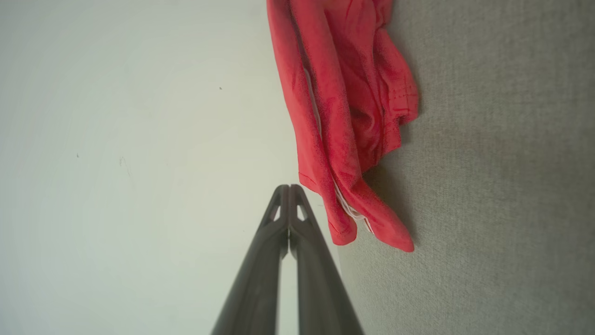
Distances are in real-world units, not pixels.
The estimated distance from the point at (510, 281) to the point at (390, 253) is 10.7cm.
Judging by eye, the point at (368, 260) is 26.9cm from the camera.
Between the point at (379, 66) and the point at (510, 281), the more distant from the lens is the point at (379, 66).
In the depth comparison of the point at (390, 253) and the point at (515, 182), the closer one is the point at (515, 182).
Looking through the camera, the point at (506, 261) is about 11.3cm away.
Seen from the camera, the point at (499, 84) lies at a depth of 10.8cm.
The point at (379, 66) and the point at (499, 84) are 6.9cm apart.
